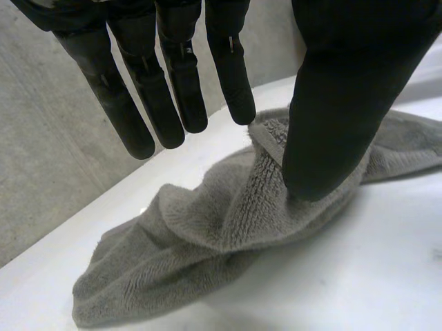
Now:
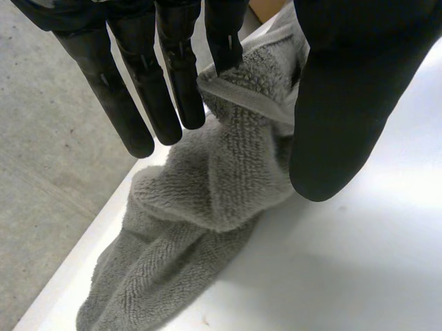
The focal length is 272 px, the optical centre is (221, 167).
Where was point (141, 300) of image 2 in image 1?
[139, 292]
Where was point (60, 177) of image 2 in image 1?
[88, 146]
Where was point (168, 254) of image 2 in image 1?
[174, 265]
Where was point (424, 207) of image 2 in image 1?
[382, 309]
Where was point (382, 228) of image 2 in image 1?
[346, 312]
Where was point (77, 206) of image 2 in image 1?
[94, 176]
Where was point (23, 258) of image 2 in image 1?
[34, 207]
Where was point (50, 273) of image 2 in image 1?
[51, 228]
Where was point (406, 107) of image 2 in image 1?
[402, 219]
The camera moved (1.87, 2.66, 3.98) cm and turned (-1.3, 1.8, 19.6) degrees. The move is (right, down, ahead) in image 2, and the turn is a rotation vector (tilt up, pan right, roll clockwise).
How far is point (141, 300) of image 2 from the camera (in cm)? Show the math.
In image 1: (139, 292)
Lens distortion: small
With the camera's turn undone = (139, 292) rotated by (1.3, -1.8, -19.6) degrees = (176, 307)
Shift in x = 176 - 141 = 35 px
Pixels from centre = 176 - 221 = -45 px
Depth = (focal length × move right - pixels from centre × move ahead) / shift = (272 × 1.87 - (-45) × 3.98) / 35 = (508.64 - (-179.1)) / 35 = 687.74 / 35 = 19.6 cm
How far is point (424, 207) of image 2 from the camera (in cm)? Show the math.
In image 1: (382, 309)
Lens distortion: small
With the camera's turn undone = (382, 309) rotated by (1.3, -1.8, -19.6) degrees = (405, 240)
Shift in y = 240 - 207 = 33 px
Pixels from centre = 240 - 167 = 73 px
Depth = (focal length × move down - pixels from centre × move ahead) / shift = (272 × 2.66 - 73 × 3.98) / 33 = (723.52 - 290.54) / 33 = 432.98 / 33 = 13.1 cm
